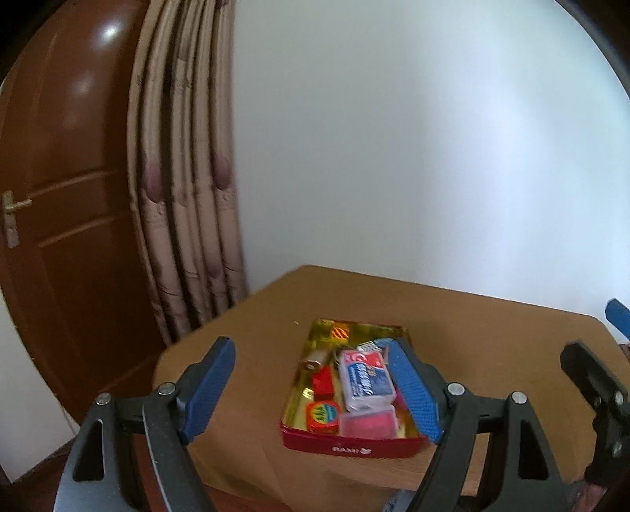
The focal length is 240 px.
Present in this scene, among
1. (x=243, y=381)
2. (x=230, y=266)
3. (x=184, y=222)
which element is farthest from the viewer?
(x=230, y=266)

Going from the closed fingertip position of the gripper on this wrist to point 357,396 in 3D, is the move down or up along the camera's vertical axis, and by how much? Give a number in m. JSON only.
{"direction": "down", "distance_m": 0.115}

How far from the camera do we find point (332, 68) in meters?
0.577

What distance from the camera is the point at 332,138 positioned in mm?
673

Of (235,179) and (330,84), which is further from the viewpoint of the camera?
(235,179)

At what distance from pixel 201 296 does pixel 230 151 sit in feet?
1.923

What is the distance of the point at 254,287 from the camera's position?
1052 millimetres

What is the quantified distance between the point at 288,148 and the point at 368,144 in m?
0.280

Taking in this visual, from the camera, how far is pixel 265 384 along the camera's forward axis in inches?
14.88

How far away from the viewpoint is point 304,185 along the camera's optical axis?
30.49 inches

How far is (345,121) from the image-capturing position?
635 mm

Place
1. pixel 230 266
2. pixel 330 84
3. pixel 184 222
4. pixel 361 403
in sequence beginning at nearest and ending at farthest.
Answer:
pixel 361 403
pixel 330 84
pixel 184 222
pixel 230 266

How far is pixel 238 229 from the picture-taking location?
3.167ft

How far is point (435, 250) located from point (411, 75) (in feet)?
1.735

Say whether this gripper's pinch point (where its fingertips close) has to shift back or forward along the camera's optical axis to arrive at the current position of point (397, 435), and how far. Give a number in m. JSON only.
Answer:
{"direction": "forward", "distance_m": 0.086}

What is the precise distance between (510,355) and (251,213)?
0.964 meters

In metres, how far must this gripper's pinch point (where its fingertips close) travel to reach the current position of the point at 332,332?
0.308

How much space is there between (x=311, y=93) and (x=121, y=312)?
102.4 centimetres

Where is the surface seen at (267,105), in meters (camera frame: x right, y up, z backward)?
(-0.159, 0.585, -0.724)

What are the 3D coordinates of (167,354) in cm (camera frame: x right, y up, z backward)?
(-30.1, -18.0, -41.7)

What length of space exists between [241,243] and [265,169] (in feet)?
1.117

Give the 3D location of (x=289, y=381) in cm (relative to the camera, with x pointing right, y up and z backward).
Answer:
(-3.9, -19.6, -38.7)

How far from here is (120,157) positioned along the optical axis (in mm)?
575

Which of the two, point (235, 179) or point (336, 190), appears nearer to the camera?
point (336, 190)

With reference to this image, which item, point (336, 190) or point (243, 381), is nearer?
point (243, 381)

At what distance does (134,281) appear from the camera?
729mm

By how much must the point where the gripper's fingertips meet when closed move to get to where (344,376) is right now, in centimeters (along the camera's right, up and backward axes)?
(4.2, -10.5, -15.8)
